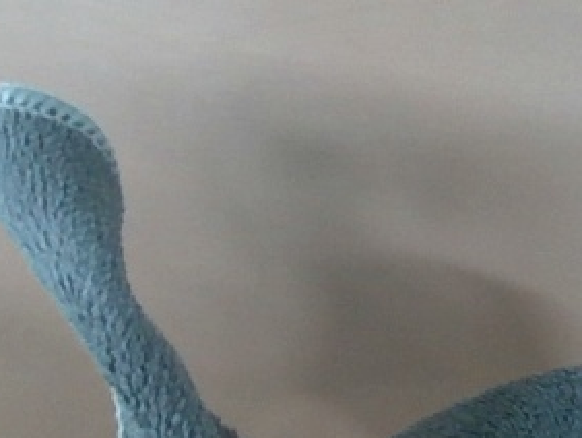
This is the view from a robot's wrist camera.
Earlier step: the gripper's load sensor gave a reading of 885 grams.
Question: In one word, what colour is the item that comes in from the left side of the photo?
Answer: Grey

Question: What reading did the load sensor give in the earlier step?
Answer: The load sensor gave a reading of 885 grams.

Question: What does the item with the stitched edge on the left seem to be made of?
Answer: It seems to be made of a soft, fuzzy fabric like terry cloth.

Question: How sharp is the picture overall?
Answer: Rather soft and grainy

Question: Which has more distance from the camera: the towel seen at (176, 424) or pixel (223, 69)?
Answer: pixel (223, 69)

